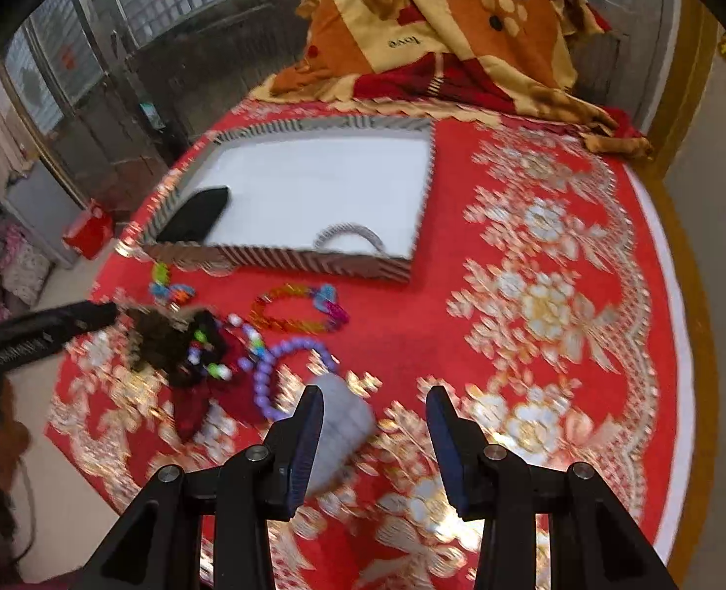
> Camera distance of the spot at (192, 382)?
Roughly 21.4 centimetres from the viewpoint.
> What's the distance to the spot at (579, 458) from the camera position?
Its depth is about 16.1 centimetres.
> The spot at (528, 300) nearer to the lens than the spot at (418, 250)? Return a boolean.
True
> The spot at (379, 159) — depth?
34.4 centimetres.
> I'd like the distance from the camera to the spot at (259, 506).
Estimated at 5.6 centimetres.
> camera to the spot at (598, 322) distance pls
It's roughly 21.3 centimetres from the lens.
